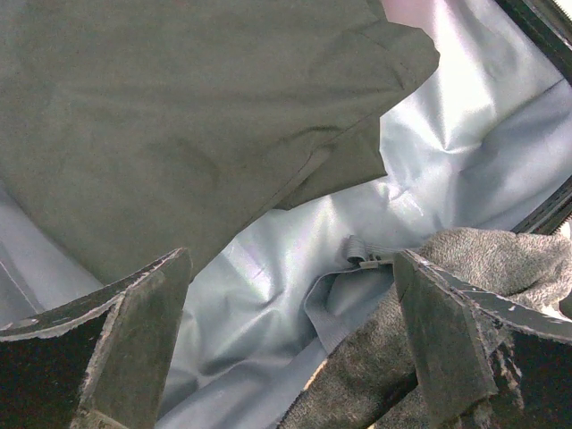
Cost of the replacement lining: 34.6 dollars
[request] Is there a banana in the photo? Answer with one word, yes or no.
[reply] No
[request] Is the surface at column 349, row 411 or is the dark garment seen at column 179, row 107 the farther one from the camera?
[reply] the dark garment seen at column 179, row 107
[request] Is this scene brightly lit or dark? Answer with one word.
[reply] Bright
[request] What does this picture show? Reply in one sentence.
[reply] Two gripper fingers reach over a shiny silvery-grey lining, with a smooth dark grey-green cloth on one side and a fuzzy dark grey fabric on the other.
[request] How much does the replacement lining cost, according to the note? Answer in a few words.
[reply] 34.6 dollars
